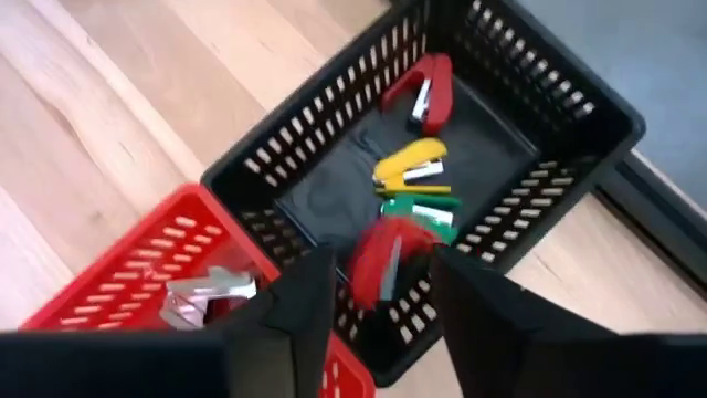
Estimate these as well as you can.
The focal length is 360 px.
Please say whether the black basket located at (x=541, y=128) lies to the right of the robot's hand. Yep
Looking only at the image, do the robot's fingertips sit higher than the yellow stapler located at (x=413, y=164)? Nope.
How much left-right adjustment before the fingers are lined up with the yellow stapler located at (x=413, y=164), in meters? Should be 0.021 m to the right.
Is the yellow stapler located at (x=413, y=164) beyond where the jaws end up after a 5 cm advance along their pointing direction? Yep
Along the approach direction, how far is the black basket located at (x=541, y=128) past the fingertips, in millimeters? About 92 mm, forward only.
